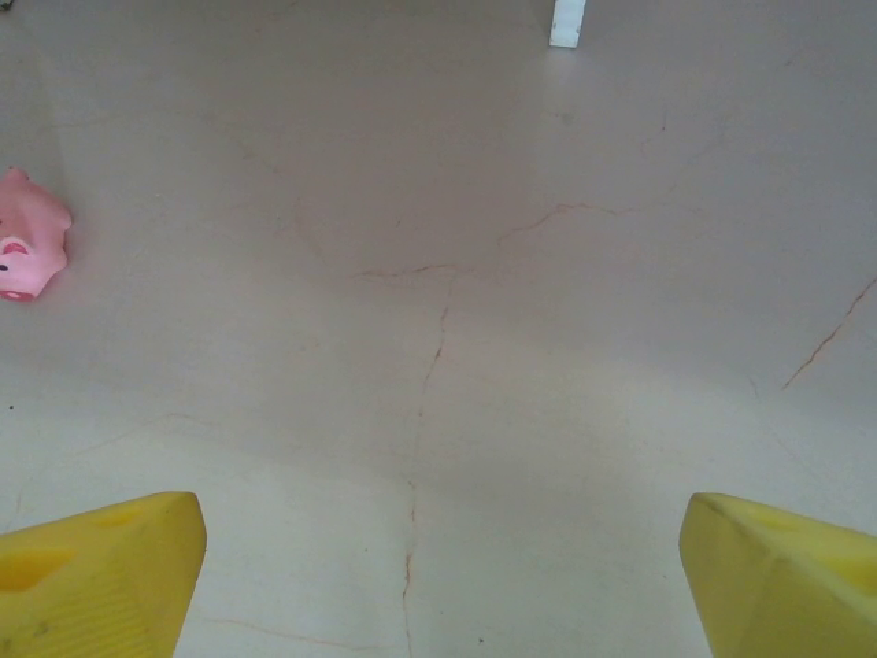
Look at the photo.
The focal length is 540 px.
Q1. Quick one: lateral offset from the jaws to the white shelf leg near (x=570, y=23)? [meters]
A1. 0.05 meters to the right.

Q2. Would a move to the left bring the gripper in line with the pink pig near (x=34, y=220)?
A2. Yes.

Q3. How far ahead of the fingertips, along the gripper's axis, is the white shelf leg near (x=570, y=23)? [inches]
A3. Around 7 inches.

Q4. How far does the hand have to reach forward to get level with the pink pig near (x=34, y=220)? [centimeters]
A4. Around 13 centimeters.

